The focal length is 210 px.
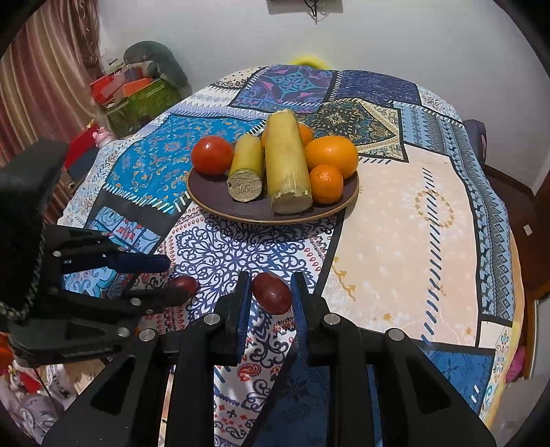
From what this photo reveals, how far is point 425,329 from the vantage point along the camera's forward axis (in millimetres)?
123

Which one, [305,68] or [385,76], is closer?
[385,76]

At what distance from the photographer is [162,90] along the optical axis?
1.170m

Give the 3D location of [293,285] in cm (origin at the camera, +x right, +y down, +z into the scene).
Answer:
(1.3, 3.0, 10.8)

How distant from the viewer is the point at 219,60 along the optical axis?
106.8cm

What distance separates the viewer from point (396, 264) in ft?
0.530

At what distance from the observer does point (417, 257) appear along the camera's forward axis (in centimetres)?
15.9

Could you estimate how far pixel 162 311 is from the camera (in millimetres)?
133

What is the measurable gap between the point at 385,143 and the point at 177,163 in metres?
0.324

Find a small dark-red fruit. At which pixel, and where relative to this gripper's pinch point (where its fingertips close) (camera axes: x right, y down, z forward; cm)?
(272, 292), offset (0.1, -0.1, -1.8)

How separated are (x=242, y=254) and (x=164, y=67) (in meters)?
1.607

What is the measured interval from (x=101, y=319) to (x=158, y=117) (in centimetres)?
50.6

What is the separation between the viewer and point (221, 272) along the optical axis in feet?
0.605

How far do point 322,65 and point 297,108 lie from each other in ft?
3.019

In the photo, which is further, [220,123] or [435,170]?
[220,123]

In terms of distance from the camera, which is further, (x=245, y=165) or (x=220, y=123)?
(x=220, y=123)

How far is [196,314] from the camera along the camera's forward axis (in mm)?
158

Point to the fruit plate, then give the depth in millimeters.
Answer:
(220, 193), 226 millimeters

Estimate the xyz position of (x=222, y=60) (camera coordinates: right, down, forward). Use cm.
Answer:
(-30.5, -111.5, 106.2)
